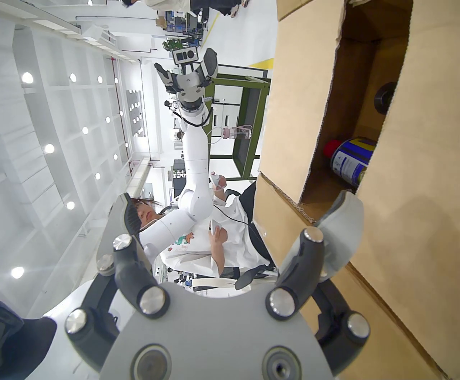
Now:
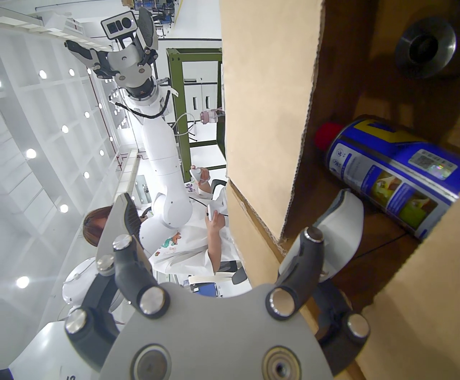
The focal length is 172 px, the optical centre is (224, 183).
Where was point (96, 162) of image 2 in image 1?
[109, 165]
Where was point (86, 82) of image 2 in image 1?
[112, 90]
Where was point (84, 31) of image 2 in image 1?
[117, 44]
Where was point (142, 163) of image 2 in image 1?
[152, 171]
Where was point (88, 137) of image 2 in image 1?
[105, 140]
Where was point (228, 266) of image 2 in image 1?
[231, 273]
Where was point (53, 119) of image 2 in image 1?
[76, 119]
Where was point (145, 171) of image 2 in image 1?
[153, 179]
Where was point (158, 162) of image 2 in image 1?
[192, 162]
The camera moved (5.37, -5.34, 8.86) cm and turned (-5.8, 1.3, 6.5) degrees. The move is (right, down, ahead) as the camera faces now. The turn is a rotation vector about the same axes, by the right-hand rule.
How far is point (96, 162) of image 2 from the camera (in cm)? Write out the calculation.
Same point in image 1: (109, 165)
Lens distortion: small
Corrected for the turn = (109, 165) rotated by (5.8, -1.3, -6.5) degrees = (99, 161)
Parallax in x = 99 - 96 = 3 px, too small to triangulate
Estimated depth ~ 601.0 cm
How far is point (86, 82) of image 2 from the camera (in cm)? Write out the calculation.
Same point in image 1: (112, 90)
Lens distortion: too large to triangulate
Estimated depth ~ 587.7 cm
